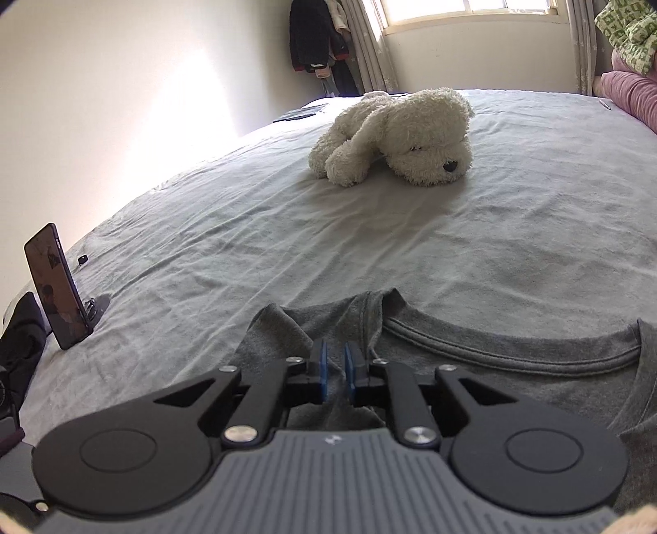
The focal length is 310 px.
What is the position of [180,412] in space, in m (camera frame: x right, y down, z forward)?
(-0.036, 0.033, 0.061)

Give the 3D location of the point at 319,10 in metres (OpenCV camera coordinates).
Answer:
(-0.084, -1.973, 1.672)

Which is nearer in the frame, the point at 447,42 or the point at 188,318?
the point at 188,318

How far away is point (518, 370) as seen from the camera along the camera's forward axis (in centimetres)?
14.2

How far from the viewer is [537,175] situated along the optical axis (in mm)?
311

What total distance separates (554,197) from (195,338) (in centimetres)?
39.1

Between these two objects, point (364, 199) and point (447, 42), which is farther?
point (447, 42)

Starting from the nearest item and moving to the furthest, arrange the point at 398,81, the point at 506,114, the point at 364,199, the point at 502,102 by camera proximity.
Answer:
the point at 364,199
the point at 506,114
the point at 502,102
the point at 398,81

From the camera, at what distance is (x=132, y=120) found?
4.206 ft

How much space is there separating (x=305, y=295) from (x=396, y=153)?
0.771 ft

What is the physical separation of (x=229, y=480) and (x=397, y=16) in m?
2.75

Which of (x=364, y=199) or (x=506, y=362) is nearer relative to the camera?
(x=506, y=362)

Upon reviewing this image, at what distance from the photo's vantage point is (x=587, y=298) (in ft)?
0.53

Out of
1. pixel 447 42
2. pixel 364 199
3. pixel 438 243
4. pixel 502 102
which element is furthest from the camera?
pixel 447 42

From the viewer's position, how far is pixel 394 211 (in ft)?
1.07

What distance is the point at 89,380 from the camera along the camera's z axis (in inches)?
8.89

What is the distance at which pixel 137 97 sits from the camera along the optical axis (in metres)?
1.26

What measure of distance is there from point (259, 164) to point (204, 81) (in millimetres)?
1426

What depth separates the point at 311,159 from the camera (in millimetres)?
480

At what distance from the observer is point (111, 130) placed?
1.20 metres

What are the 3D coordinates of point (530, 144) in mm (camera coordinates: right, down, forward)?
(338, -216, 402)

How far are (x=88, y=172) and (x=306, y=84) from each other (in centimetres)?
180.6

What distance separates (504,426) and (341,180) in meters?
0.39
